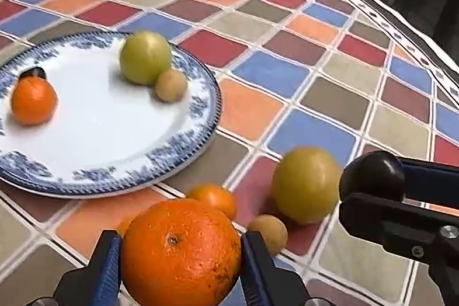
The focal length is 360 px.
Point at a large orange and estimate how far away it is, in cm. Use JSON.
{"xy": [179, 254], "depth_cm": 10.4}
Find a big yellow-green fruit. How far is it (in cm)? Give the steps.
Position in the image: (306, 180)
Edge pixels: (302, 224), (308, 147)
Size in the image = √((308 - 302)² + (224 - 147)²) = 77 px
True size ≈ 5.0 cm
Distance from the camera = focal length · true size / size in the image = 360 · 5.0 / 77 = 23.4 cm
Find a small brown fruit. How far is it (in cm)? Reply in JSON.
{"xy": [273, 233], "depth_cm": 20.6}
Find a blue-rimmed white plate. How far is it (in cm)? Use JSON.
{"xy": [111, 138], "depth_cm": 28.0}
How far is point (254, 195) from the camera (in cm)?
25.3
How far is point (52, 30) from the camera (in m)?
0.410
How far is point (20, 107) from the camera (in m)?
0.266
